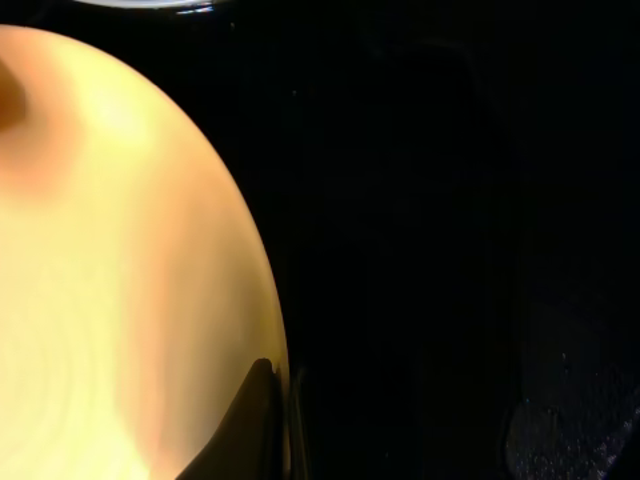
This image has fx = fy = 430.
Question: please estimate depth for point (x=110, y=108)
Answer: 0.111 metres.

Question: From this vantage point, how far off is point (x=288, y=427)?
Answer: 0.070 metres.

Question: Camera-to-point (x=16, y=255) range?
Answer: 0.112 metres.

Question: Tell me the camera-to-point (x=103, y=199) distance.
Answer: 0.113 metres.

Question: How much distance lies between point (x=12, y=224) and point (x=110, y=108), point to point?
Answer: 0.043 metres.

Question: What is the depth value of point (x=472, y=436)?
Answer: 0.122 metres.

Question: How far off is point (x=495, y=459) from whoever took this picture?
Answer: 0.121 metres.

